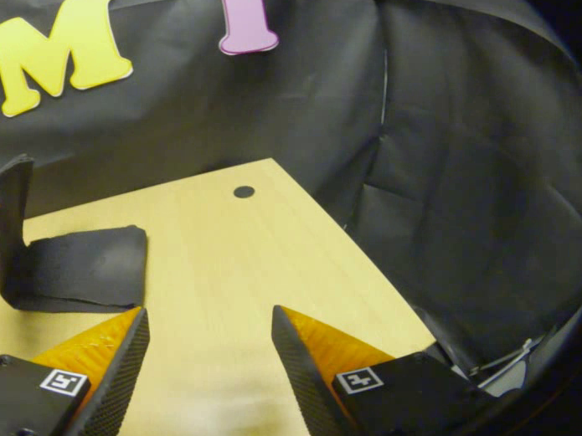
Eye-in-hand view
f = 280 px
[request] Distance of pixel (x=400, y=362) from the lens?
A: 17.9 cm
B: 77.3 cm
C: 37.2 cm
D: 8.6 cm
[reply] D
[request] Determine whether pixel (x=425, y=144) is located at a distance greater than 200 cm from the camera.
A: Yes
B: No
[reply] B
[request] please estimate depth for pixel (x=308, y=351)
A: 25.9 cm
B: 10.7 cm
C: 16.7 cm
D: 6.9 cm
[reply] B
